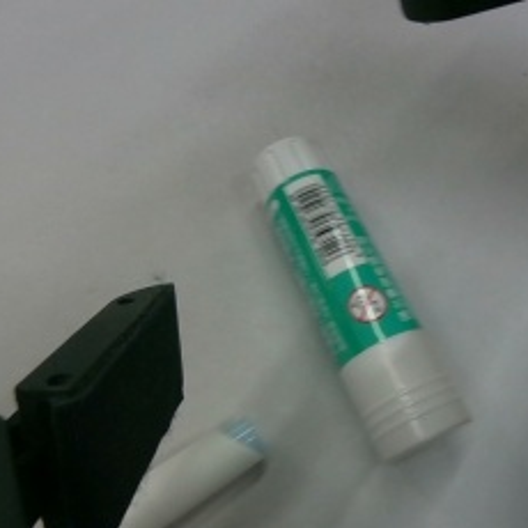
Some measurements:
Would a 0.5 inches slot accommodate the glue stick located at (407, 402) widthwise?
no
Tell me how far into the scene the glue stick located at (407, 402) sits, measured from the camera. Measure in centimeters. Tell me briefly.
Measured from the camera, the glue stick located at (407, 402) is 11.9 centimeters away.
